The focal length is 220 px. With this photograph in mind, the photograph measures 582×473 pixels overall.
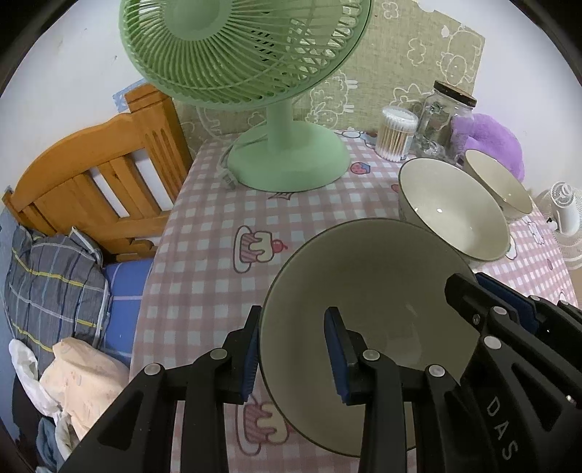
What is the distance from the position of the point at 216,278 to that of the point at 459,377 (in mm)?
206

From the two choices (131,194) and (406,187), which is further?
(131,194)

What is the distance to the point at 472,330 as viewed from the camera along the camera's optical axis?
0.095m

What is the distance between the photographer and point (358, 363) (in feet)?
0.237

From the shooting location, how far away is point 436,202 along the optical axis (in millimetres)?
196

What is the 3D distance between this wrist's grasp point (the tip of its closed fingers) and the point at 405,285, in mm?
75

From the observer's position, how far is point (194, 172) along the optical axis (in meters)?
0.287

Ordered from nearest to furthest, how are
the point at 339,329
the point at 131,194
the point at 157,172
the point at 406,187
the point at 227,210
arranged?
1. the point at 339,329
2. the point at 406,187
3. the point at 227,210
4. the point at 157,172
5. the point at 131,194

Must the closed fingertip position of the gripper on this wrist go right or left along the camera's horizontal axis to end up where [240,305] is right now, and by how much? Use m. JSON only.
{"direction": "left", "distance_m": 0.045}

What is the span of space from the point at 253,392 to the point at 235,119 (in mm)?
396

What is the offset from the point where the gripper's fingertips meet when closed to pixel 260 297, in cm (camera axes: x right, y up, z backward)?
(-2.8, -0.2, -5.7)

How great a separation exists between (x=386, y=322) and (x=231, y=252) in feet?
0.496

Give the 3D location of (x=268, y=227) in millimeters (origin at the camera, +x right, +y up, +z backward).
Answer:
(-25, 27, -228)

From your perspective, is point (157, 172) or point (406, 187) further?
point (157, 172)

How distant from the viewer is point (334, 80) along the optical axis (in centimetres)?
27.7

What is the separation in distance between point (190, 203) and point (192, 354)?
0.588ft

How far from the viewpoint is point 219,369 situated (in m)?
0.068

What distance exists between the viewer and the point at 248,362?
0.255 feet

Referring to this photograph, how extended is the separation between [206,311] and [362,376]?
15.0 cm

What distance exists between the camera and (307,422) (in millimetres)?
79

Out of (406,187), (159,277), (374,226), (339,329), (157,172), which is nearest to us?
(339,329)

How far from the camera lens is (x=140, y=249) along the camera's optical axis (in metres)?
0.604

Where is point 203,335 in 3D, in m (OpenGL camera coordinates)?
(-0.075, -0.068, -0.168)

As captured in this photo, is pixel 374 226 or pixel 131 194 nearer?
pixel 374 226

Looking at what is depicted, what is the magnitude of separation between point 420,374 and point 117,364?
0.594 meters

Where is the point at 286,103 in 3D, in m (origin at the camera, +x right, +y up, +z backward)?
(-0.009, 0.180, -0.224)

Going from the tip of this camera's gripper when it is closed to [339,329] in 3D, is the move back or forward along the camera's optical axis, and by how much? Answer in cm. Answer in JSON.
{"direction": "back", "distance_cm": 3.9}
